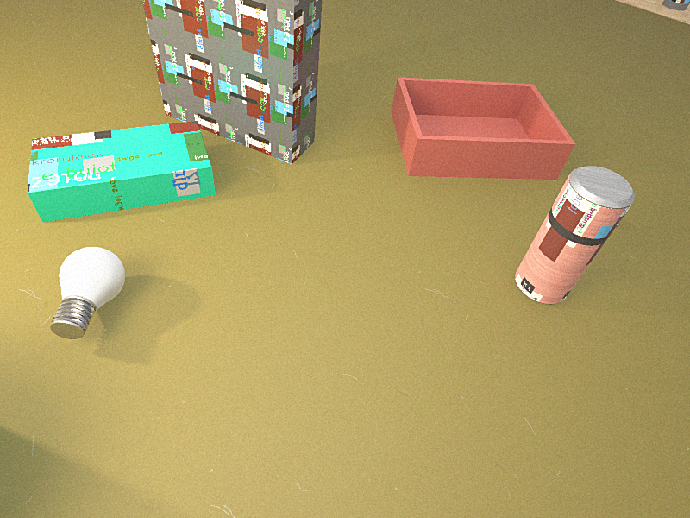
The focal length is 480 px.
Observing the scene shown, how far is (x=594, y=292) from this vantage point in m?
0.489

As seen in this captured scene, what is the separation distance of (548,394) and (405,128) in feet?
1.179

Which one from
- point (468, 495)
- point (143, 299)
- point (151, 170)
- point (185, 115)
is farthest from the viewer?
point (185, 115)

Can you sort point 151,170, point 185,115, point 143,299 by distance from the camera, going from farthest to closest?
point 185,115 → point 151,170 → point 143,299

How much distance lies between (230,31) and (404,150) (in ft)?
0.809

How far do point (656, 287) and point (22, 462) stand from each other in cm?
59.0

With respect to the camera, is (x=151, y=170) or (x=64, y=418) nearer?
(x=64, y=418)

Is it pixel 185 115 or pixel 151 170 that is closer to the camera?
pixel 151 170

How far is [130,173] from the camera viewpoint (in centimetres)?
48.4

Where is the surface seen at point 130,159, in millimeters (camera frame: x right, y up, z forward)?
(-225, 105, 499)

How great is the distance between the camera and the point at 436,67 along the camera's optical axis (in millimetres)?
802

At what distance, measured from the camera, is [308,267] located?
0.475 m

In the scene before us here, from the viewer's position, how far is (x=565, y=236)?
1.338 ft

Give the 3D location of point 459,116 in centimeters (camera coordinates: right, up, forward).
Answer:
(16.7, 20.9, 69.5)

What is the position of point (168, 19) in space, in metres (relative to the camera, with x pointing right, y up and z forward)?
(-0.196, 0.266, 0.528)

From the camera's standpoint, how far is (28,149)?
55.7 cm

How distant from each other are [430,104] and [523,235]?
25.1 centimetres

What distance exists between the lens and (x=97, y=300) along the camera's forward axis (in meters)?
0.391

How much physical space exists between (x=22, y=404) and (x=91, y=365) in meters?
0.052

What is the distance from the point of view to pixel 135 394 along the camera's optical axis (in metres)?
0.369

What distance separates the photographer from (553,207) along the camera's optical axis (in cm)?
41.7

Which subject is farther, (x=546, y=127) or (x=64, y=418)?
(x=546, y=127)

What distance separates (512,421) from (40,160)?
51.3 cm
